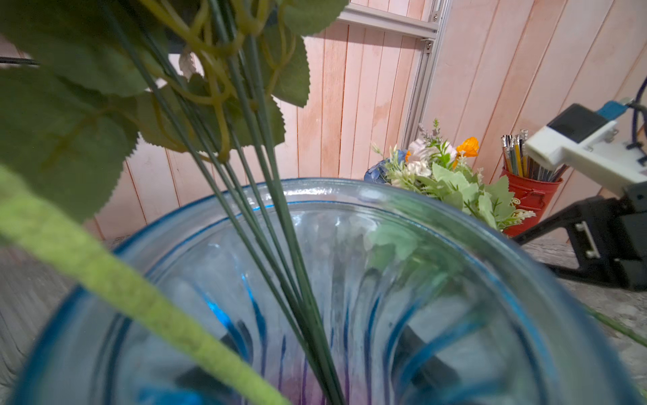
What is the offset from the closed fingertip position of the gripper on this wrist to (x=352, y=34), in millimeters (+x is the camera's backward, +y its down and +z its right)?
(-430, -425, 80)

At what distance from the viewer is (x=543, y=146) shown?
20.8 cm

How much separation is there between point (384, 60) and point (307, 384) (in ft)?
2.28

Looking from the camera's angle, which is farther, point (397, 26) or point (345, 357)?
point (397, 26)

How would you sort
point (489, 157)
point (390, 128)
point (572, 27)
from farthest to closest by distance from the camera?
point (390, 128) > point (489, 157) > point (572, 27)

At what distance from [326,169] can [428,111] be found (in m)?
0.36

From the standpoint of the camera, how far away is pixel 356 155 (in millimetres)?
668

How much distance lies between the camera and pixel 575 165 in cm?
20.1

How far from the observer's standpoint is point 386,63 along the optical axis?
1.971ft

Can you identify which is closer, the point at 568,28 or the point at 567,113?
the point at 567,113

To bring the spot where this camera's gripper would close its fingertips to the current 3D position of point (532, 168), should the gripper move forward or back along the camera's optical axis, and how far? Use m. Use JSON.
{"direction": "forward", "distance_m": 0.298}

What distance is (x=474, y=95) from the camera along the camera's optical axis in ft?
1.90

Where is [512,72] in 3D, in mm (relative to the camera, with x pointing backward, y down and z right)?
(-507, -283, 436)

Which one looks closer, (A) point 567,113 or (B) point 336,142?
(A) point 567,113

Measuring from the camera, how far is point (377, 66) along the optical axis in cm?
59.2

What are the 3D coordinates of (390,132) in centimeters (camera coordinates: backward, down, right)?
(-70.3, -21.6, 22.3)

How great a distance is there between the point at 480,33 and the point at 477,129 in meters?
0.21

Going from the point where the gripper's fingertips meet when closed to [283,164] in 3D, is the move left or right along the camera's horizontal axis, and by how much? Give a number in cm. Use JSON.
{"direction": "left", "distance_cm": 8.5}

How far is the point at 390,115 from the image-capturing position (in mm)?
679

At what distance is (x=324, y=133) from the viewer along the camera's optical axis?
1.918 feet

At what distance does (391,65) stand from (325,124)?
24.3 centimetres

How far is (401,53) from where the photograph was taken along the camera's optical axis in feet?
2.01

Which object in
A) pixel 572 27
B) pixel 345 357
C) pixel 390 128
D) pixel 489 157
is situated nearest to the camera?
pixel 345 357

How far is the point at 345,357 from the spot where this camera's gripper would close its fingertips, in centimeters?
1.7

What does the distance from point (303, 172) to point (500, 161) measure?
493 mm

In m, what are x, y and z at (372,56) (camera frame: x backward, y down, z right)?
(-0.573, -0.358, 0.138)

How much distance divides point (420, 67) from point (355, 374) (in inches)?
29.91
